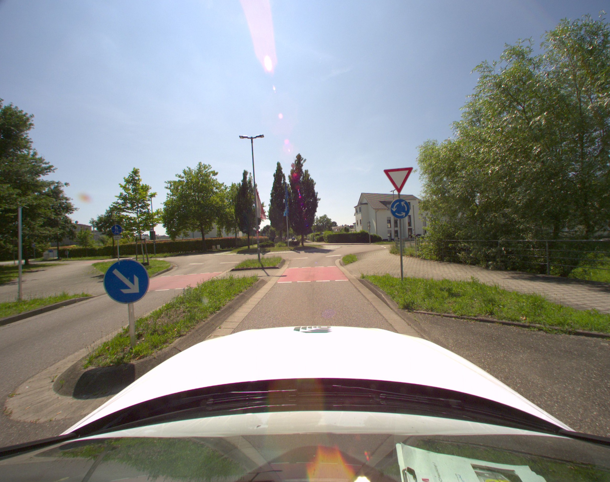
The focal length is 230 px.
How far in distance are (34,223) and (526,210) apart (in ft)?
91.0

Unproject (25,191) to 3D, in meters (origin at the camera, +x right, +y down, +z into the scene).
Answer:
(-20.76, -3.46, 16.69)

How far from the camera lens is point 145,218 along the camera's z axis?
16267 millimetres

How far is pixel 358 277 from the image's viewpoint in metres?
8.76

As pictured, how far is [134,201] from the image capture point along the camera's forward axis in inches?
666

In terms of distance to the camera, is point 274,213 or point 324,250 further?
point 274,213

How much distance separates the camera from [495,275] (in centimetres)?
676

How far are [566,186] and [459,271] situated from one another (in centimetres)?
348

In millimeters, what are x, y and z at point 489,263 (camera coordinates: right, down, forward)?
(6277, 810, 7950)

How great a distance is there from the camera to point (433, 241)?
39.7 feet

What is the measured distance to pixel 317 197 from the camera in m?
28.3

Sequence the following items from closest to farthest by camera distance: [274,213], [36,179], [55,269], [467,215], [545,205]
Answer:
[545,205]
[467,215]
[36,179]
[55,269]
[274,213]

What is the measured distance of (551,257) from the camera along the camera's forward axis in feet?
22.2

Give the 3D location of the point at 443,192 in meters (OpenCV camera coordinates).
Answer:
(5.92, -2.03, 10.07)

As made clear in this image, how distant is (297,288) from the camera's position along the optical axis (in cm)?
726

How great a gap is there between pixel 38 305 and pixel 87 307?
1.47m

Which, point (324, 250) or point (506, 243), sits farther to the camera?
point (324, 250)

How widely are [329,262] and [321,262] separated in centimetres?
53

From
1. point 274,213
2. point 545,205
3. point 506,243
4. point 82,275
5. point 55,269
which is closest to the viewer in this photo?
point 545,205

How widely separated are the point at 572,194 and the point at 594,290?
2536 mm

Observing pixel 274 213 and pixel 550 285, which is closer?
pixel 550 285

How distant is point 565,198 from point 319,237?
5232 centimetres

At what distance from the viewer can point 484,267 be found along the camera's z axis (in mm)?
8211
